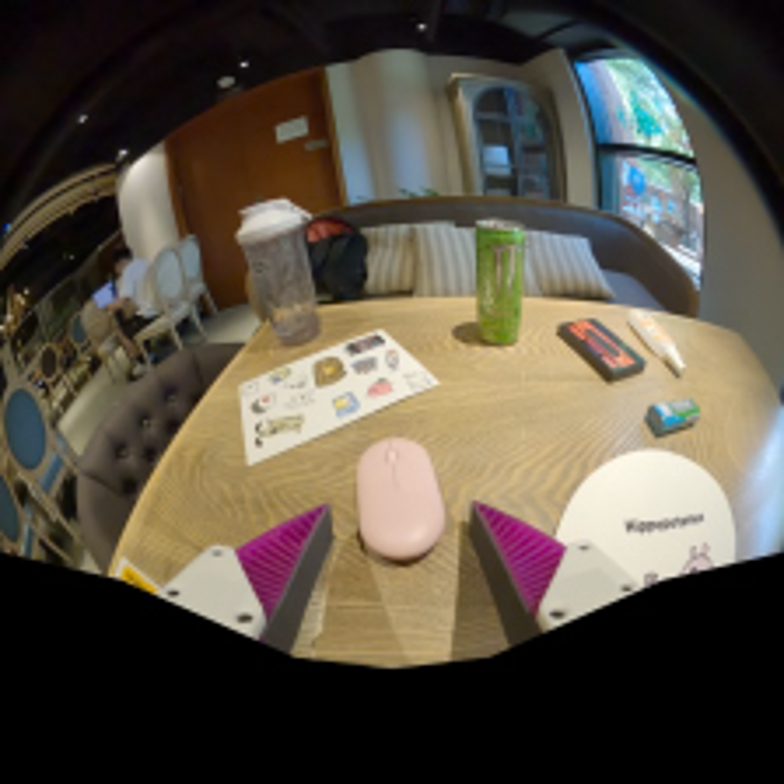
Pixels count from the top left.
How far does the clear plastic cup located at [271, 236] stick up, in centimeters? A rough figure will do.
20 centimetres
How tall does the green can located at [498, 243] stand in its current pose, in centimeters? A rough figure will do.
15 centimetres
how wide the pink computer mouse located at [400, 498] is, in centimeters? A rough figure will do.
6 centimetres
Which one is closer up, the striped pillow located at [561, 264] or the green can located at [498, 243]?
the green can
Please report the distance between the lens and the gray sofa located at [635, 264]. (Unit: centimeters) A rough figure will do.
99 centimetres
